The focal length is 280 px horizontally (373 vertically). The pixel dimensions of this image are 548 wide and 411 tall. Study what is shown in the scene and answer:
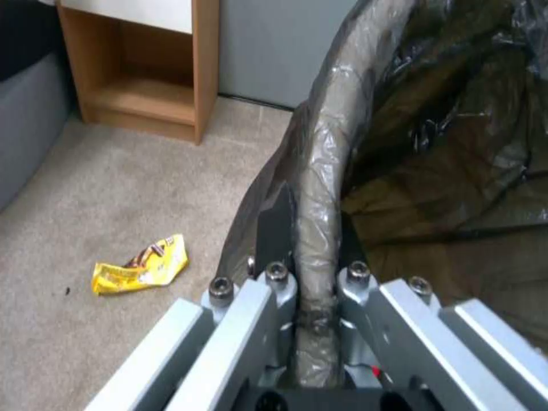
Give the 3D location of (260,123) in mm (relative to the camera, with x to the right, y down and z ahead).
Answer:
(-46, -240, 1061)

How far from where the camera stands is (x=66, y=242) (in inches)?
24.38

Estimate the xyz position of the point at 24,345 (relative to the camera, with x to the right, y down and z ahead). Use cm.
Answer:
(-43.7, 18.3, 48.3)

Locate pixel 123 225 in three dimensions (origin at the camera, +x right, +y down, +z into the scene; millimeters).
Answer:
(-363, 34, 673)

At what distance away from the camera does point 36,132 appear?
28.55 inches

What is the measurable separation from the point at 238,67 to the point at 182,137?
1.129 ft

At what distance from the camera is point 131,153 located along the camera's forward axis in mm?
842

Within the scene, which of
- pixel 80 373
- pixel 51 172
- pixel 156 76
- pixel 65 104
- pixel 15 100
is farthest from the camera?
pixel 156 76

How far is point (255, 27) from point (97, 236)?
2.482 ft

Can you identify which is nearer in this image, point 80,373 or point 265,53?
point 80,373

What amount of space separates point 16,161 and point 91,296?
35.2cm

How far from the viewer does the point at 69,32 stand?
77.1 cm

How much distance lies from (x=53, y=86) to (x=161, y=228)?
1.560 feet

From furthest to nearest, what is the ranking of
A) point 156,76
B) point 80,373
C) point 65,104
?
point 156,76
point 65,104
point 80,373

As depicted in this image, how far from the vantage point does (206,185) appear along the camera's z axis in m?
0.81

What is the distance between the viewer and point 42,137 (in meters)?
0.75

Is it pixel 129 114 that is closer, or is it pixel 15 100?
pixel 15 100

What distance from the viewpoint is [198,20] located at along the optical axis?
2.487ft

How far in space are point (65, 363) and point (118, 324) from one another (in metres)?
0.09

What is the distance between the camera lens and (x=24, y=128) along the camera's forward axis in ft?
2.23

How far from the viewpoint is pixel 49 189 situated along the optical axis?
705 millimetres

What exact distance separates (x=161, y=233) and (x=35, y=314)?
26.0 centimetres

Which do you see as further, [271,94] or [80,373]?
[271,94]
